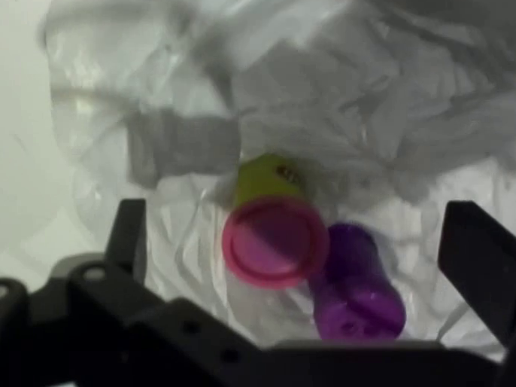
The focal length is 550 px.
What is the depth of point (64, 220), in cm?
32.9
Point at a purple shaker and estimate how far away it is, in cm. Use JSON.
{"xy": [358, 303], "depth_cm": 27.3}
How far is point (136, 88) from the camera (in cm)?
28.0
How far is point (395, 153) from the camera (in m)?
0.288
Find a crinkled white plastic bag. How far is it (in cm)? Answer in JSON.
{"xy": [428, 56], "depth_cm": 27.0}
